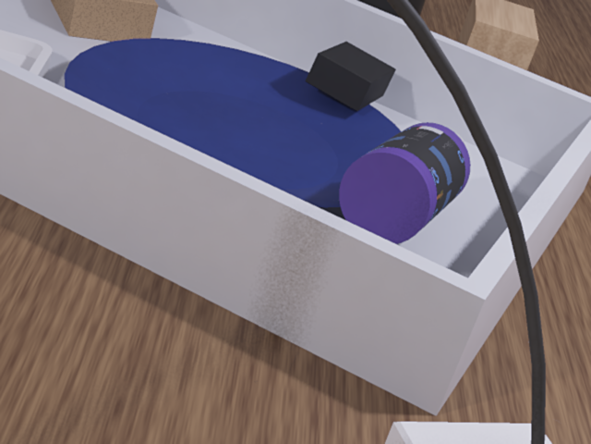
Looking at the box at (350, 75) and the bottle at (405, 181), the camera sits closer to the bottle.
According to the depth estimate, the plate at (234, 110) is 0.880m from the camera.
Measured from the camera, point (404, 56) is 0.968m away.
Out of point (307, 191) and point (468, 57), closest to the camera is point (307, 191).
